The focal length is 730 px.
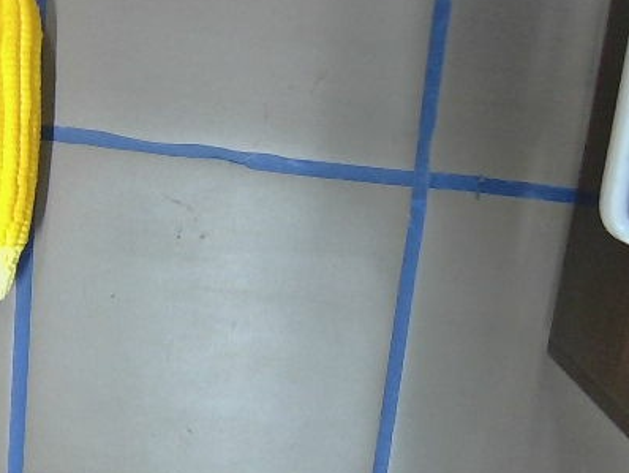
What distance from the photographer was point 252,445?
1.594ft

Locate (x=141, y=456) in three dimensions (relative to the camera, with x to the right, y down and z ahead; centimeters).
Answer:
(-11.6, 14.8, 48.8)

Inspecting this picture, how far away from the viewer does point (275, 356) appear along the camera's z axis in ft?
1.568

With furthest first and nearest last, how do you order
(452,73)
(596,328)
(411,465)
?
(411,465) > (452,73) > (596,328)

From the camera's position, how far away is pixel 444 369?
1.565 feet

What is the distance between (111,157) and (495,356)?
0.277 m

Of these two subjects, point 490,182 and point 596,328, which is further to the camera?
point 490,182

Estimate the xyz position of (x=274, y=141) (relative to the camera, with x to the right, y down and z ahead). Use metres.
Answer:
(-0.025, -0.059, 0.460)

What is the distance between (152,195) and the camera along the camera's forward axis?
46.6cm

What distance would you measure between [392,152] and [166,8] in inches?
6.38

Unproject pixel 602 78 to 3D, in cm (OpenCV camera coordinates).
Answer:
(17.4, -9.5, 44.5)

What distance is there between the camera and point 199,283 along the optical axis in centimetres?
47.3

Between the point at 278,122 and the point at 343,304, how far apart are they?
12.2 cm

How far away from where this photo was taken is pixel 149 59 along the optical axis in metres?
0.455

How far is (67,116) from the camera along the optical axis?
0.460 meters

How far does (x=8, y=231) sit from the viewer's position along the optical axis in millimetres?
435

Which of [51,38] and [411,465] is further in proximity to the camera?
[411,465]

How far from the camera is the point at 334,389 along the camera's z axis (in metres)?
0.480

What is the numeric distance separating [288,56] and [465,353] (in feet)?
0.722

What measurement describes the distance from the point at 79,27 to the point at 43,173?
9.2 centimetres

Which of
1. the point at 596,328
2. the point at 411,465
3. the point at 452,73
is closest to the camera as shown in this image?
the point at 596,328

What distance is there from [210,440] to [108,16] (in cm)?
27.7

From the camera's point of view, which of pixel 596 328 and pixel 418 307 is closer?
pixel 596 328
